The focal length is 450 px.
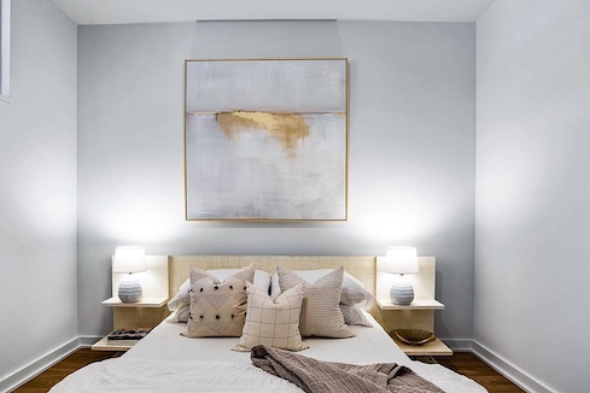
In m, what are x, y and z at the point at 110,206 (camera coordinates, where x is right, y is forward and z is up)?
(-1.52, 3.62, -0.08)

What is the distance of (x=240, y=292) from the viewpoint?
2752 mm

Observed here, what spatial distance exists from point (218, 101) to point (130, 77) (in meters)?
0.76

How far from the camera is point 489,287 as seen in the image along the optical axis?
11.4 feet

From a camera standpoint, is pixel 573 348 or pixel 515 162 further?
pixel 515 162

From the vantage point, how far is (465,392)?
1.79 metres

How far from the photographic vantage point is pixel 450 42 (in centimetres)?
371

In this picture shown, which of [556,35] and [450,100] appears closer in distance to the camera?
[556,35]

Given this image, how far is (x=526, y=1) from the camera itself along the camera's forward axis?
2984mm

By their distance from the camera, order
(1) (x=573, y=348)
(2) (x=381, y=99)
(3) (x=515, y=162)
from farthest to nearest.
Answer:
1. (2) (x=381, y=99)
2. (3) (x=515, y=162)
3. (1) (x=573, y=348)

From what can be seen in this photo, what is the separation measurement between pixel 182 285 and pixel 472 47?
296 centimetres

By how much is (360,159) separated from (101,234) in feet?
7.21

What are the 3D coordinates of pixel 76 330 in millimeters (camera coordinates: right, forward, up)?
(-1795, 3603, -1104)

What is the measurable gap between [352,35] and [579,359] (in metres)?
2.70

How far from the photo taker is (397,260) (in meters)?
3.36

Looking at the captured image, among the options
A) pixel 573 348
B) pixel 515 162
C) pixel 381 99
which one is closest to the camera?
pixel 573 348

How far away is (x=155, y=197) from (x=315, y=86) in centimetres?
158

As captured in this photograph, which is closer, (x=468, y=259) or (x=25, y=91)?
(x=25, y=91)

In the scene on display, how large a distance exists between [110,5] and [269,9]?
1.20m

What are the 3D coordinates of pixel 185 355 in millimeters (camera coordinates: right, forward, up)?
(-585, 2358, -843)

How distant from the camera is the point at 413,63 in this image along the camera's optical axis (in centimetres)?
369

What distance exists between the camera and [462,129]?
12.1ft

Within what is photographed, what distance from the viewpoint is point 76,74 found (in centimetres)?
362
